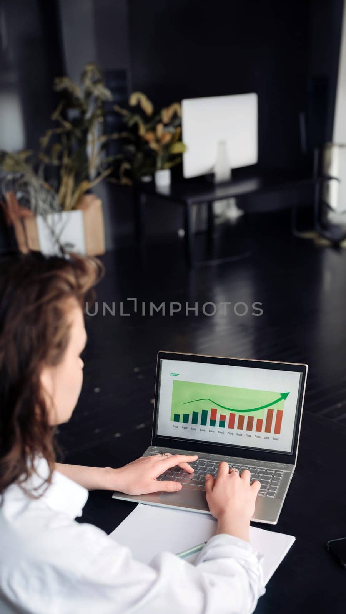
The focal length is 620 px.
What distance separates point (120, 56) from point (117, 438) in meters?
4.64

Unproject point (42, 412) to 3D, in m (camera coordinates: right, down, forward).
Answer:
(-0.17, 0.14, 0.82)

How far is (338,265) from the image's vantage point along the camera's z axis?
4926 mm

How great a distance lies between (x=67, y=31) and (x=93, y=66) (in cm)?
42

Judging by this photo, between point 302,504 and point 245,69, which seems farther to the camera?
point 245,69

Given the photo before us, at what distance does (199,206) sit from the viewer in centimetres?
614

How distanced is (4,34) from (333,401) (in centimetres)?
401

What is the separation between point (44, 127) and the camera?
212 inches

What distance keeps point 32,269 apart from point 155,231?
17.3ft

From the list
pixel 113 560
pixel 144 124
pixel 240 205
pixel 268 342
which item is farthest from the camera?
pixel 240 205

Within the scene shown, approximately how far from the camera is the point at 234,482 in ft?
3.58

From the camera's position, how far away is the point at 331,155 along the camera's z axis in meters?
5.55

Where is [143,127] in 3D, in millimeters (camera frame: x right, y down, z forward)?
(-249, -1523, 5230)

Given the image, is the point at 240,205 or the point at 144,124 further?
the point at 240,205

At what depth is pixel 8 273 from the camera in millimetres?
793

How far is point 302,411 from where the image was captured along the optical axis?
131cm

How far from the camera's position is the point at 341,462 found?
125 cm

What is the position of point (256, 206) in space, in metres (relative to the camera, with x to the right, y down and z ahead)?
(0.91, -1.09, 6.72)

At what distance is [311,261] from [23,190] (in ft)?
7.98

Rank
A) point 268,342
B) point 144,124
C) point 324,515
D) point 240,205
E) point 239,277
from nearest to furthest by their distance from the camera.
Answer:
point 324,515 < point 268,342 < point 239,277 < point 144,124 < point 240,205

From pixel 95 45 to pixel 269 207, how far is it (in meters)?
2.61

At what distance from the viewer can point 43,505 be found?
32.5 inches

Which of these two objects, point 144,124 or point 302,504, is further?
point 144,124
